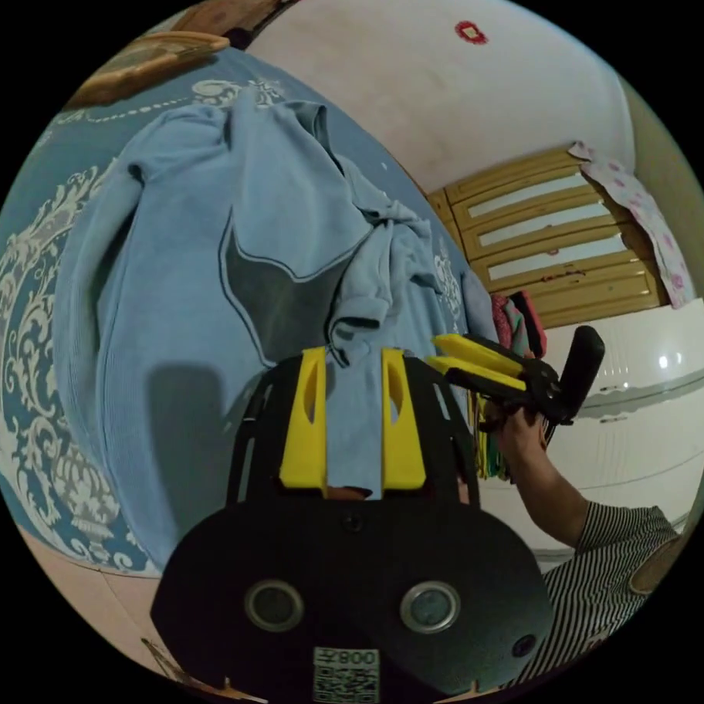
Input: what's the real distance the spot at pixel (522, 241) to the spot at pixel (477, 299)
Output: About 124.2 cm
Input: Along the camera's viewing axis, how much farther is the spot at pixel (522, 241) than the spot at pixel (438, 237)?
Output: About 63.8 cm
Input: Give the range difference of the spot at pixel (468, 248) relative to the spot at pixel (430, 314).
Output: About 116.0 cm
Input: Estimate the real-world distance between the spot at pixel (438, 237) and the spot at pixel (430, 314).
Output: About 37.5 cm
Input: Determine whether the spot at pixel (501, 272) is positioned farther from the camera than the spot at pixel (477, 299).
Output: Yes
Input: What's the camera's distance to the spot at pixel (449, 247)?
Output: About 72.3 cm
